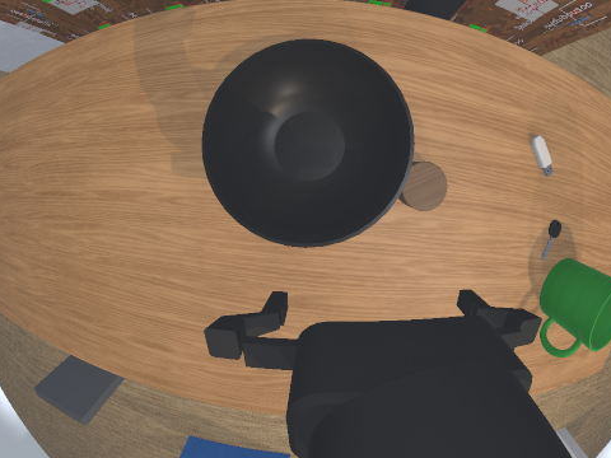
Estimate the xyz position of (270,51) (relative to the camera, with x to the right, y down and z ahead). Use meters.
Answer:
(-0.028, -0.133, 0.179)

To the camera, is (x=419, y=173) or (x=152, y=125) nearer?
(x=419, y=173)

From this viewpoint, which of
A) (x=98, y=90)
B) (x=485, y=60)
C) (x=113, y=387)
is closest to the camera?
(x=485, y=60)

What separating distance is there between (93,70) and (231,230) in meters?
0.278

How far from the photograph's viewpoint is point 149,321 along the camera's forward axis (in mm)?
302

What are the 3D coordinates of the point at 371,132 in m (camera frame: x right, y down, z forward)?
(0.056, -0.083, 0.225)

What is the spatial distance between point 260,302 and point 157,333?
0.155 meters

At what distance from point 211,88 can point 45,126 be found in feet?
0.923

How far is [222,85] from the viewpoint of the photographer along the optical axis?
185 mm

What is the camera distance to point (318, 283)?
27.5 centimetres

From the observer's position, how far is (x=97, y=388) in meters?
0.812

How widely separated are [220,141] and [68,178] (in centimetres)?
25.0

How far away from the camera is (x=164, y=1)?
52.3 centimetres

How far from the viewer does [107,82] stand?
0.241 m

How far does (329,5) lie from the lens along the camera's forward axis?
214 millimetres

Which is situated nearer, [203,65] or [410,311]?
[203,65]

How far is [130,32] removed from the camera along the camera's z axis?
0.227 m
